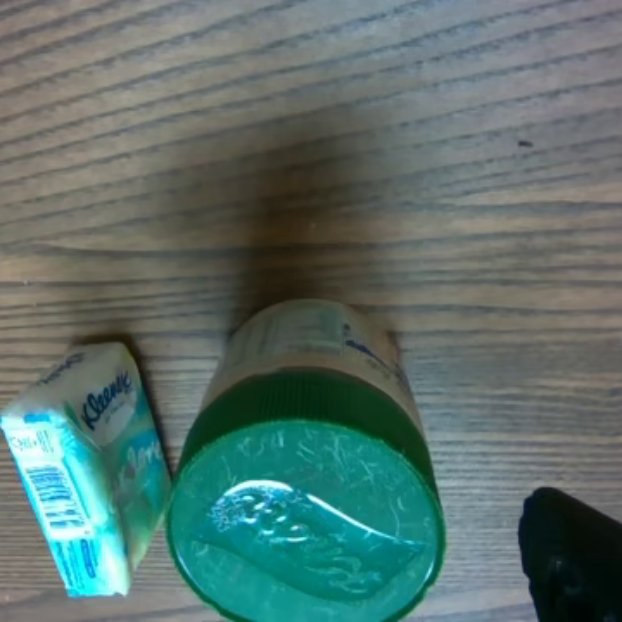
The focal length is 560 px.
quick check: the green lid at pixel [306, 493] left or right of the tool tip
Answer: right
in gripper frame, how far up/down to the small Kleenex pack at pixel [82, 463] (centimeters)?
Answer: 4.2 cm down
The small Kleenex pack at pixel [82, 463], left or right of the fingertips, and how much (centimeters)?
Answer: 5.2 cm to the left
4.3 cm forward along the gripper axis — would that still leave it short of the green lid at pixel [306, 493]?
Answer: no
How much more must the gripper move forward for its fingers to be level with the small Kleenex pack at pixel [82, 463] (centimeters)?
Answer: 6.2 cm
